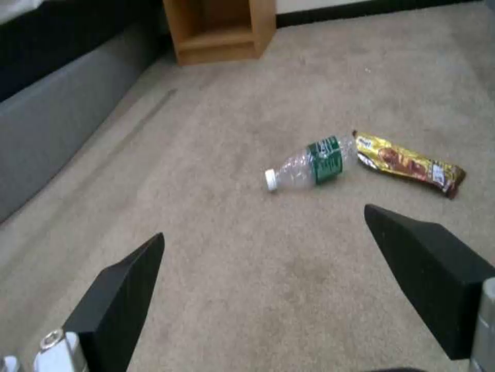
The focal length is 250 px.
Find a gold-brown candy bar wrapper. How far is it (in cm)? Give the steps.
Pixel: (380, 155)
Opposite edges: (401, 175), (410, 151)
Size in pixels = √((410 - 401)² + (175 - 151)²) = 26 px
Real size ≈ 5.0 cm
Distance from the camera = focal length × real size / size in pixels = 250 × 5.0 / 26 = 48.1 cm
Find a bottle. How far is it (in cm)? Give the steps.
Pixel: (325, 158)
Opposite edges: (269, 189), (355, 143)
Size in pixels = √((355 - 269)² + (189 - 143)²) = 98 px
Real size ≈ 18.1 cm
Distance from the camera = focal length × real size / size in pixels = 250 × 18.1 / 98 = 46.2 cm
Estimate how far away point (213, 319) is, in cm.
36.9
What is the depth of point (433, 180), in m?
0.432
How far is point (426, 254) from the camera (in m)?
0.087
